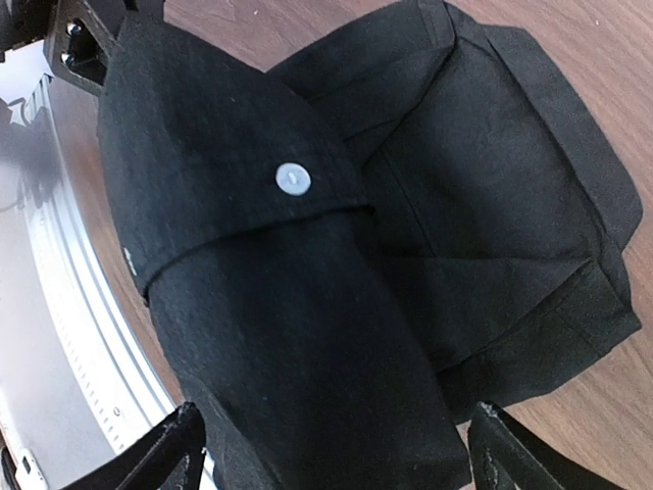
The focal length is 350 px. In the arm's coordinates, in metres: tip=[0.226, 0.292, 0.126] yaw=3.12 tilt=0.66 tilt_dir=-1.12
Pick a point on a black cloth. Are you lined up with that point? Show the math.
Black cloth: pixel (289, 342)
Spot straight below the gripper: (343, 421)
Offset right in the picture ≈ -0.014 m
Offset up in the picture ≈ 0.027 m
Picture right, in the arm's axes = (cos(yaw), sin(yaw)) = (cos(3.12), sin(3.12)) = (-1.000, 0.022)
Picture up, in the arm's axes = (-sin(yaw), cos(yaw)) = (-0.022, -1.000)
Move = offset right × picture right + offset up × picture up = -0.014 × (-1.000, 0.022) + 0.027 × (-0.022, -1.000) = (0.013, -0.027) m
Goal = tip + move = (0.226, 0.292) + (0.013, -0.027) = (0.239, 0.265) m
Distance to move = √(0.013² + (-0.027)²) = 0.030 m
Lined up (within 0.02 m)? 0.030 ≥ 0.02, so no
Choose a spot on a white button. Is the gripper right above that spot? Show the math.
White button: pixel (293, 179)
Spot straight below the gripper: (343, 421)
Offset right in the picture ≈ -0.016 m
Offset up in the picture ≈ 0.080 m
Picture right, in the arm's axes = (cos(yaw), sin(yaw)) = (cos(3.12), sin(3.12)) = (-1.000, 0.022)
Picture up, in the arm's axes = (-sin(yaw), cos(yaw)) = (-0.022, -1.000)
Move = offset right × picture right + offset up × picture up = -0.016 × (-1.000, 0.022) + 0.080 × (-0.022, -1.000) = (0.014, -0.080) m
Goal = tip + move = (0.226, 0.292) + (0.014, -0.080) = (0.240, 0.212) m
Distance to move = √(0.014² + (-0.080)²) = 0.081 m
Lined up (within 0.02 m)? 0.081 ≥ 0.02, so no
